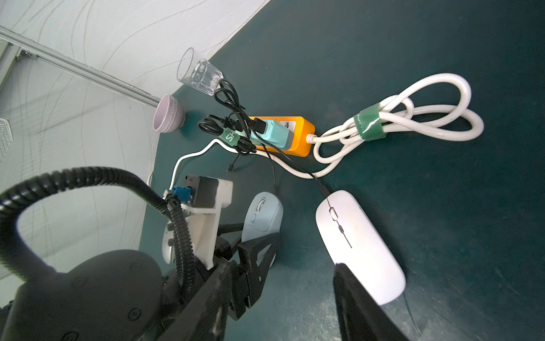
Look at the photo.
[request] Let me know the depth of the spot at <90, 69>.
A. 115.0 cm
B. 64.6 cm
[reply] B
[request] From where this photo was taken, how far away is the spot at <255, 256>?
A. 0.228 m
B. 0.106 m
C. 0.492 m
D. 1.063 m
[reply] A
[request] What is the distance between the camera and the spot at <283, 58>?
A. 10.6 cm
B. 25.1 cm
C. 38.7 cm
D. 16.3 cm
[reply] C
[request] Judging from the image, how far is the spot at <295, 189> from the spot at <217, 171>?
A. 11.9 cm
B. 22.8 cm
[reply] B
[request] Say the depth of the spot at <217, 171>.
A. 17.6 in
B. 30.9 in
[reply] A
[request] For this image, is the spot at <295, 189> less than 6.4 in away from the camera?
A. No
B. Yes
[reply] A
